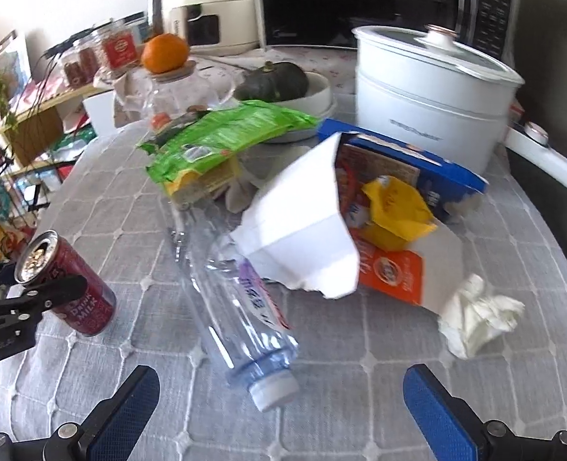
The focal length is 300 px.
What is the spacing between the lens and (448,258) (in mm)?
276

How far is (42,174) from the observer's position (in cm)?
87.6

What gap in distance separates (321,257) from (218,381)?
0.416 ft

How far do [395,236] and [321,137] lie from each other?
14.0 centimetres

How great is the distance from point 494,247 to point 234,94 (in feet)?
1.456

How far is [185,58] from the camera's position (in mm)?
423

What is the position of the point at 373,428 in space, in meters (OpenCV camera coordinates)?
(0.068, 0.144, 0.176)

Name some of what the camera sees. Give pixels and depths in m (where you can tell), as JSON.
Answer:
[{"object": "white cooking pot", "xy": [424, 91], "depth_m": 0.285}, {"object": "can", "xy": [94, 305], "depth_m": 0.208}, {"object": "crumpled tissue", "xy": [477, 320], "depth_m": 0.184}, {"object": "torn white-and-blue carton", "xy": [310, 234], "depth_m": 0.216}, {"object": "clear plastic bottle", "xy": [243, 306]}, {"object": "green snack wrapper", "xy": [223, 138], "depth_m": 0.330}]

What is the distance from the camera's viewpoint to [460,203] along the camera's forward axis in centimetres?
26.9

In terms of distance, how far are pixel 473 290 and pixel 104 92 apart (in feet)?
2.882

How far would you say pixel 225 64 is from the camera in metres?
0.563

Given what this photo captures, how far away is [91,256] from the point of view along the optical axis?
308 millimetres

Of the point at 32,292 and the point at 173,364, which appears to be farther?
the point at 173,364

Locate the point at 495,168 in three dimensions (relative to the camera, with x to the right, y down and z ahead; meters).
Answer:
(0.373, -0.130, 0.422)

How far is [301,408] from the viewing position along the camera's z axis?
191 millimetres

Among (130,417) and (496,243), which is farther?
(496,243)

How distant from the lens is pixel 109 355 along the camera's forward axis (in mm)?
219

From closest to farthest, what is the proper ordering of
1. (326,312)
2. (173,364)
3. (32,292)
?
(32,292) → (173,364) → (326,312)
